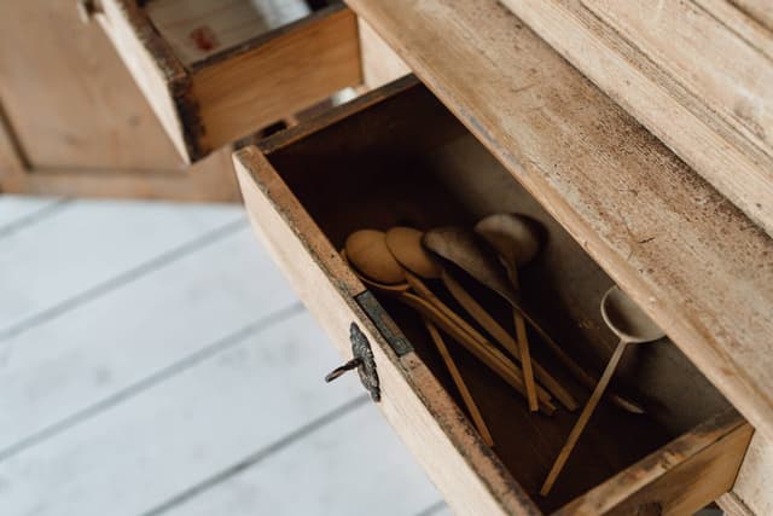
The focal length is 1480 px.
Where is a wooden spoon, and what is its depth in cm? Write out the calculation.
Pixel: (497, 280)
Edges: (431, 230), (641, 411)
Apparent span = √((641 - 431)² + (411 - 230)²) = 277 px
Physical span ≈ 27.9 cm
Depth = focal length · physical span / apparent span = 1480 · 27.9 / 277 = 149.1 cm
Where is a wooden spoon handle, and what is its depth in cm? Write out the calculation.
Pixel: (583, 419)
Edges: (542, 494), (625, 341)
Apparent span = √((625 - 542)² + (494 - 341)²) = 174 px
Physical span ≈ 16.0 cm
Depth = focal length · physical span / apparent span = 1480 · 16.0 / 174 = 136.1 cm
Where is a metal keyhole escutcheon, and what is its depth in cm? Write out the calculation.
Pixel: (360, 363)
Edges: (352, 323), (373, 400)
Apparent span = √((373 - 352)² + (400 - 323)²) = 80 px
Physical span ≈ 7.5 cm
Depth = focal length · physical span / apparent span = 1480 · 7.5 / 80 = 138.8 cm
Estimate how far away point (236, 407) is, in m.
2.043
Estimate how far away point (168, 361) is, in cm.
210.8
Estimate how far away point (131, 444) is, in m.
2.023
